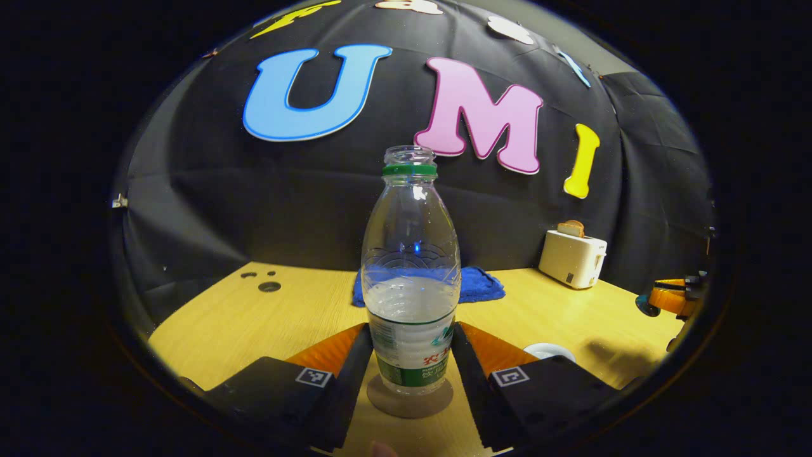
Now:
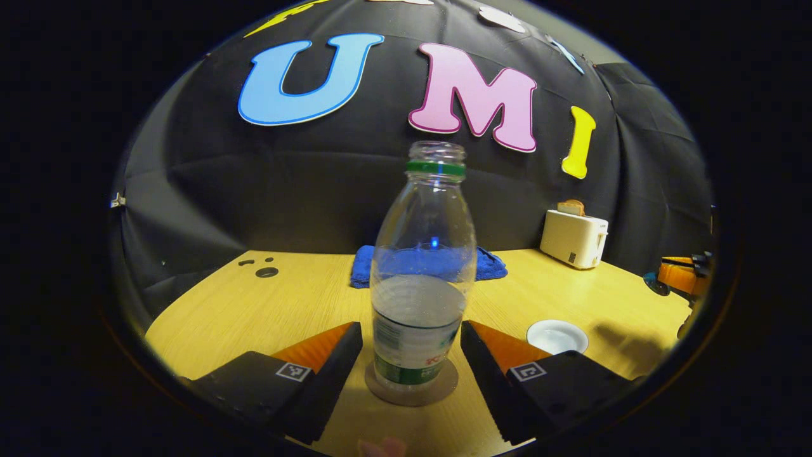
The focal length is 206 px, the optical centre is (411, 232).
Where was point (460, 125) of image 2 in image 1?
[465, 148]
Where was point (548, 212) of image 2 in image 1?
[548, 232]
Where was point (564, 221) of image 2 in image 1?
[563, 242]
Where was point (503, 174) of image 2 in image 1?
[505, 196]
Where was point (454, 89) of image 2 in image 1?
[460, 108]
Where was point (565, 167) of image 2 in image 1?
[567, 187]
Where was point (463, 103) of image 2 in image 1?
[469, 123]
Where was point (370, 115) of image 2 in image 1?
[375, 135]
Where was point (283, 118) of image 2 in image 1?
[288, 134]
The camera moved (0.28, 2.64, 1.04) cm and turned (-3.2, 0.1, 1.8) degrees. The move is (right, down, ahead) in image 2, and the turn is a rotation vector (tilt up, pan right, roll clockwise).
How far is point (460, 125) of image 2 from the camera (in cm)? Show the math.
Same point in image 1: (465, 148)
Lens distortion: too large to triangulate
Depth by eye ≈ 37.8 cm
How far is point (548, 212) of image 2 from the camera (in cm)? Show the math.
Same point in image 1: (548, 232)
Lens distortion: too large to triangulate
Depth by eye ≈ 55.3 cm
